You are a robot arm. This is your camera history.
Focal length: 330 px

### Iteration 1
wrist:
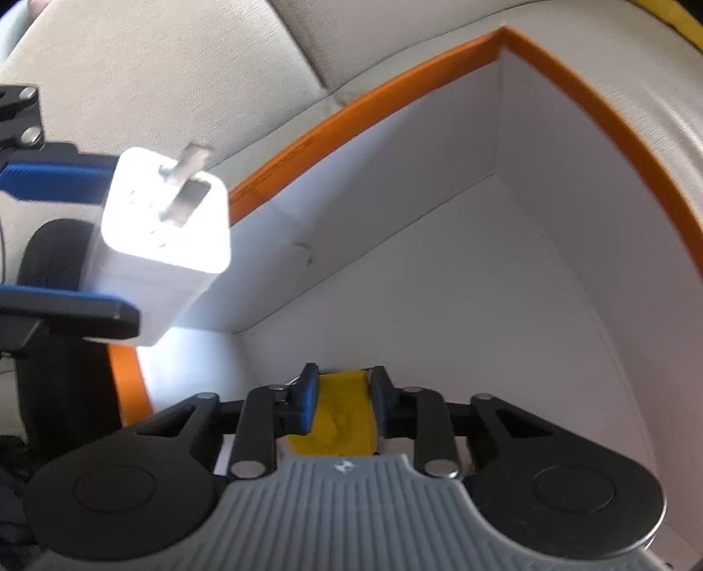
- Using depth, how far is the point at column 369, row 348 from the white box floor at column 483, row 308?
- 7.0 centimetres
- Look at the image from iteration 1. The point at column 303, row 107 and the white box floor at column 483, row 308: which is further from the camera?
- the point at column 303, row 107
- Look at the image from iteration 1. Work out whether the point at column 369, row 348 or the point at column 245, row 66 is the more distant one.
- the point at column 245, row 66

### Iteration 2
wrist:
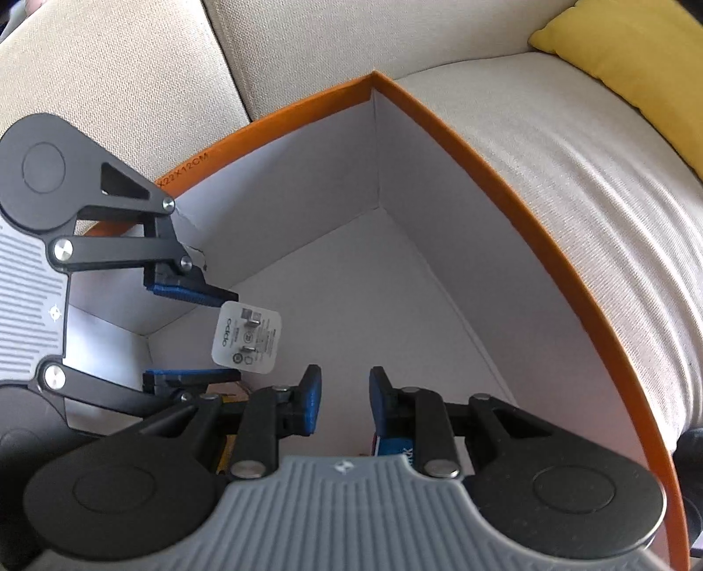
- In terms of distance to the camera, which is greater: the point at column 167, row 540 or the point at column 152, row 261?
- the point at column 152, row 261
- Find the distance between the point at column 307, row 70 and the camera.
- 30.1 centimetres
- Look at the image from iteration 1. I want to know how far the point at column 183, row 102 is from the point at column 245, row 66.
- 7.0 centimetres
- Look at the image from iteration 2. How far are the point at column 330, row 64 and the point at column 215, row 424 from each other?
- 37.9 centimetres
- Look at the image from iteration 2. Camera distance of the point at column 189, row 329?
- 21.8 centimetres
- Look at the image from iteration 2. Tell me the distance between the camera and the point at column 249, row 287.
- 21.8 centimetres
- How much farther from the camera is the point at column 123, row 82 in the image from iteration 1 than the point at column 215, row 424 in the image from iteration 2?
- 12.6 centimetres
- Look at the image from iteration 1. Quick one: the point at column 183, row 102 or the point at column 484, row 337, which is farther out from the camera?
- the point at column 183, row 102
